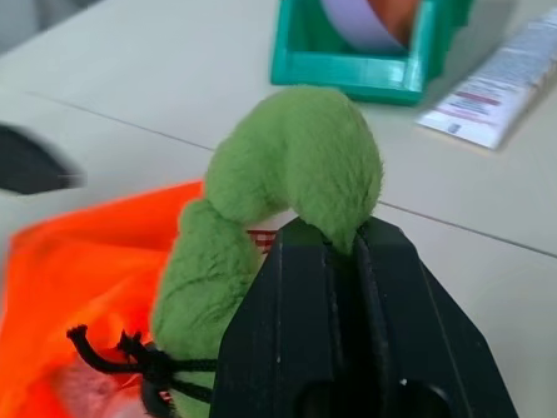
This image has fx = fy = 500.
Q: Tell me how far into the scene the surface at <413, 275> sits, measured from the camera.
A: ~7.4 cm
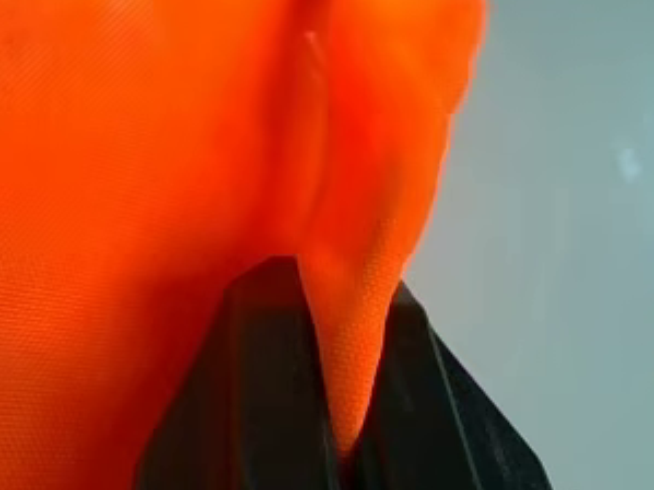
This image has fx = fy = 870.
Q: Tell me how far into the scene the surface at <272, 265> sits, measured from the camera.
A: ~8.4 cm
